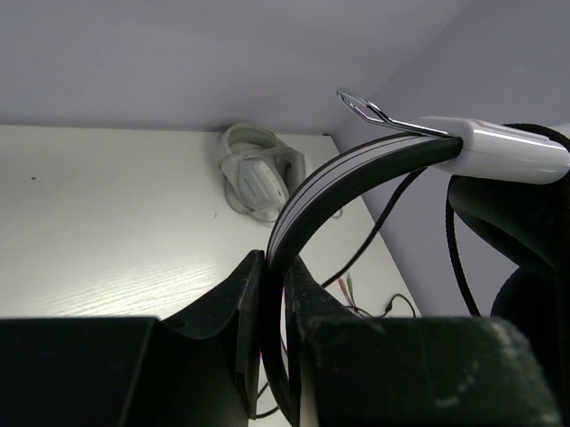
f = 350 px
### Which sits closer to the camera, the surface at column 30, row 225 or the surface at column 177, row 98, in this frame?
Going with the surface at column 30, row 225.

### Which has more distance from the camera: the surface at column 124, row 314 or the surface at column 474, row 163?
Probably the surface at column 124, row 314.

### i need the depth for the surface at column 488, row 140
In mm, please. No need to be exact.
It's roughly 104 mm from the lens.

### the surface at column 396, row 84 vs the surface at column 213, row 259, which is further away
The surface at column 396, row 84 is further.

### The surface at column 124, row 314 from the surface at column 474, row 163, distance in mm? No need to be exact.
approx 500 mm

